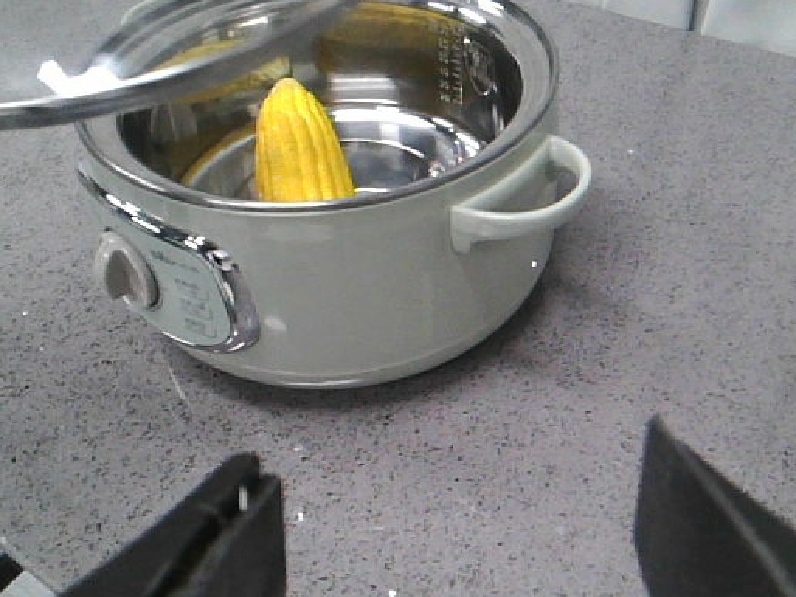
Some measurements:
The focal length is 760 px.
**Question:** how much left or right till im lined up with the corn near (301,165)
**Answer:** 7.7 cm left

**Question:** how far is the pot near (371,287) off the gripper centerline, left or right?
**Answer:** 3.5 cm left

**Question:** if the hand moves 10 cm straight ahead, does it still fall short of the pot
Write 1 for yes and 0 for no.
**Answer:** 1

**Question:** If the hand keeps moving straight where it points, how far until the fingertips are level with the corn near (301,165)?
**Answer:** around 29.5 cm

